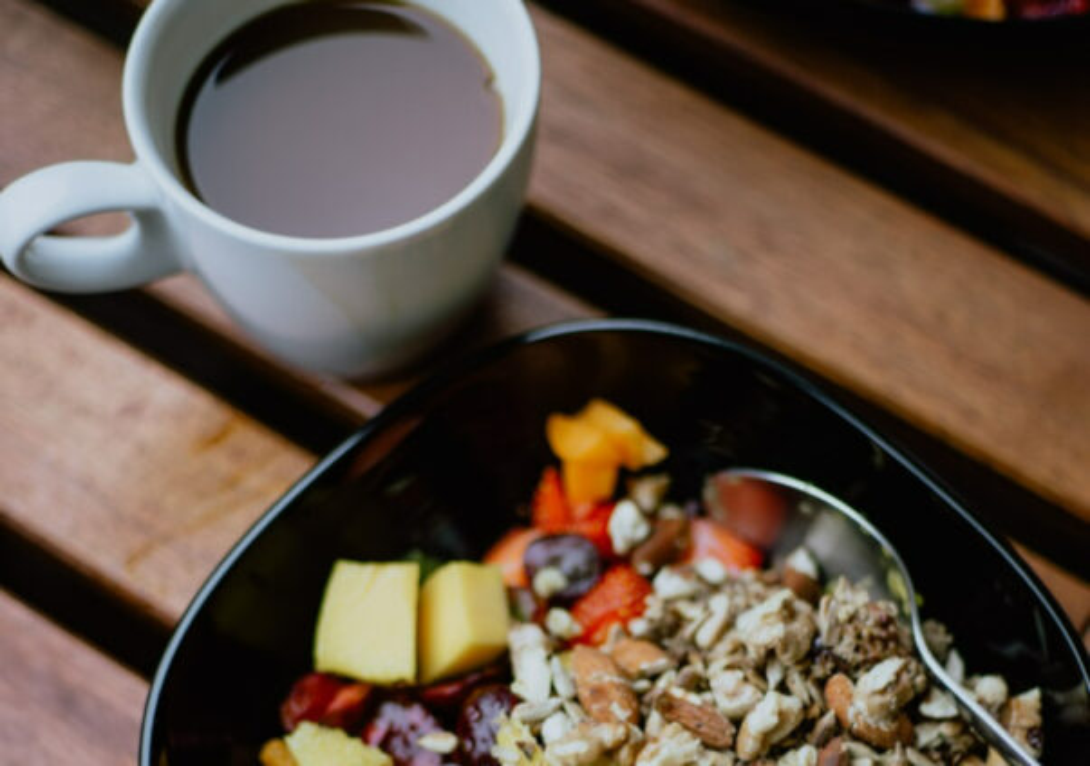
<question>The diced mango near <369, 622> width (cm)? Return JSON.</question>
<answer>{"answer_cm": 2}</answer>
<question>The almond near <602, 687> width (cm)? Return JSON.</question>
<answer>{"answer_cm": 1}</answer>
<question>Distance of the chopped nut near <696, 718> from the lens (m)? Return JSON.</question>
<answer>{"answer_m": 0.40}</answer>
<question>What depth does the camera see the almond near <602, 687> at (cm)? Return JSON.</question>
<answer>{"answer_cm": 40}</answer>
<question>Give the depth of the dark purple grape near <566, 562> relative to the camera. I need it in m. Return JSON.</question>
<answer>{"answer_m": 0.42}</answer>
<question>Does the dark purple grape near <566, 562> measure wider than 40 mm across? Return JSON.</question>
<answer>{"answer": false}</answer>
